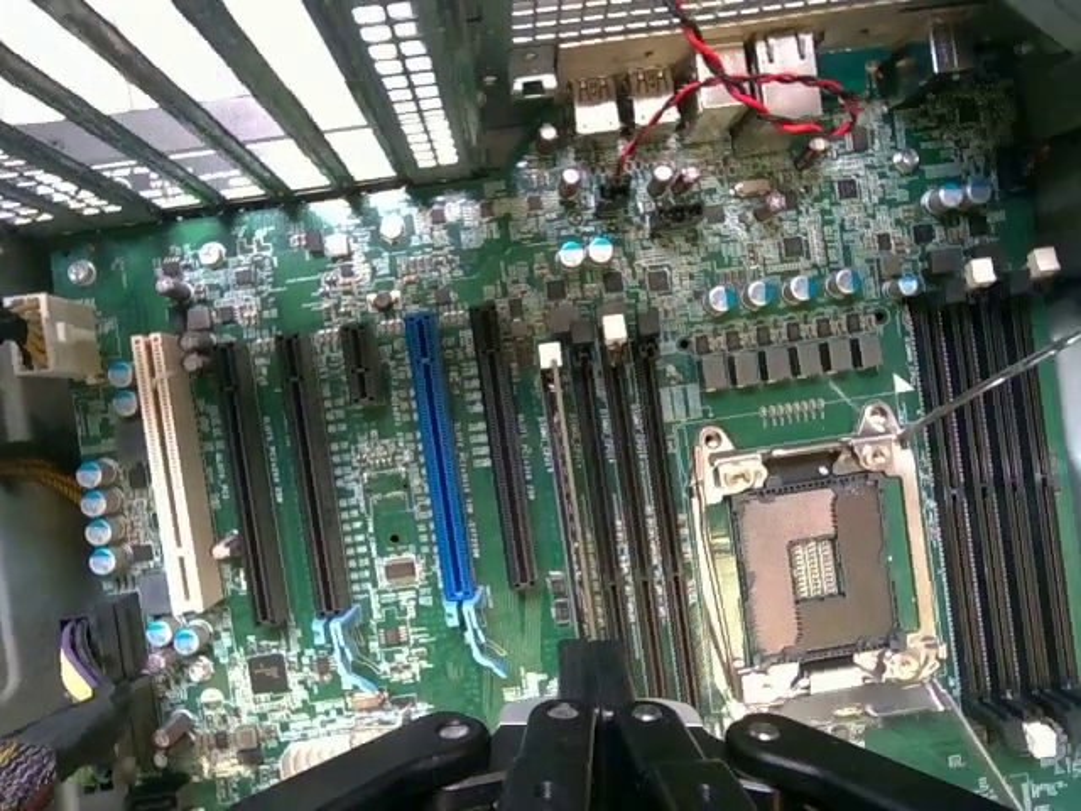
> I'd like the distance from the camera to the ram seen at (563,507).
~21.6 centimeters.
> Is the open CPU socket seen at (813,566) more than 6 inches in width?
No.
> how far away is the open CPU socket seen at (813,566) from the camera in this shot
~22.0 centimeters.
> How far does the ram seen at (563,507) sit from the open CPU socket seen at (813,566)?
~8.6 centimeters.
